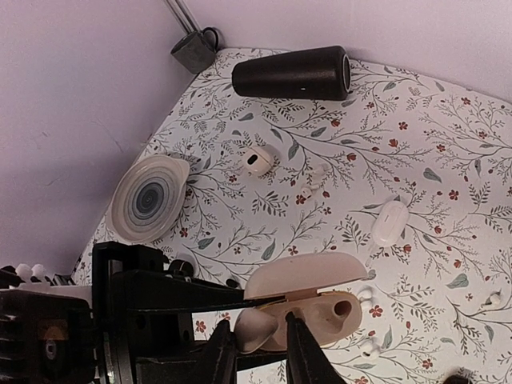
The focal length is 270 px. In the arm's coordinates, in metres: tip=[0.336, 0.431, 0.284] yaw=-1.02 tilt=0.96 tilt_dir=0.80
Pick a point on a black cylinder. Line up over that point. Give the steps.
Black cylinder: pixel (310, 74)
Going straight down, the gripper lands at: (260, 329)
Offset right in the picture ≈ 0.028 m
Offset up in the picture ≈ 0.362 m
Picture right, in the arm's axes = (cos(yaw), sin(yaw)) = (cos(-1.02), sin(-1.02)) = (0.523, -0.852)
Picture up, in the arm's axes = (-sin(yaw), cos(yaw)) = (0.852, 0.523)
Move = offset right · picture right + offset up · picture up = 0.028 · (0.523, -0.852) + 0.362 · (0.852, 0.523) = (0.323, 0.165) m
New position = tip + move = (0.336, 0.431) + (0.323, 0.165) = (0.659, 0.596) m
Distance to move = √(0.323² + 0.165²) = 0.363 m
Already lined up (within 0.02 m)? 0.363 ≥ 0.02, so no
